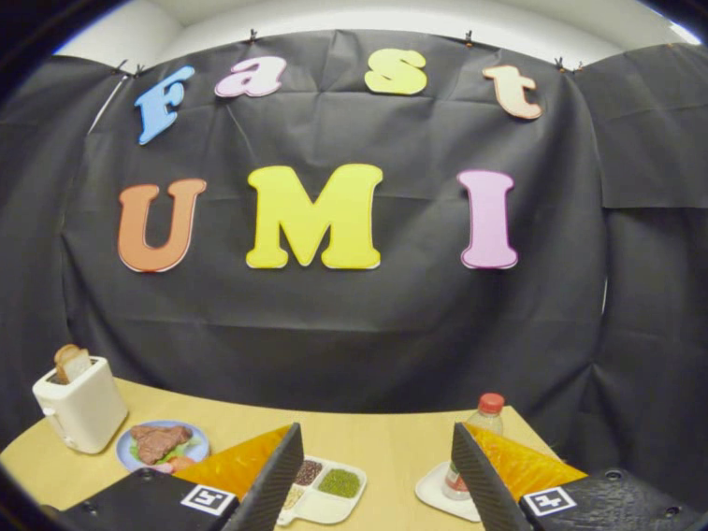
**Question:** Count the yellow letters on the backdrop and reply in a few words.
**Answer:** Two yellow letters

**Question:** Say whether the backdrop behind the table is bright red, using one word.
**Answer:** No

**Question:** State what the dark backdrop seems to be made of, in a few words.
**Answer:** Black fabric

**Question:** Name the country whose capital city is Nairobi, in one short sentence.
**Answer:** Nairobi is the capital of Kenya.

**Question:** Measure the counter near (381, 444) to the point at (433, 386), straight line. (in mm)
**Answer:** 290mm

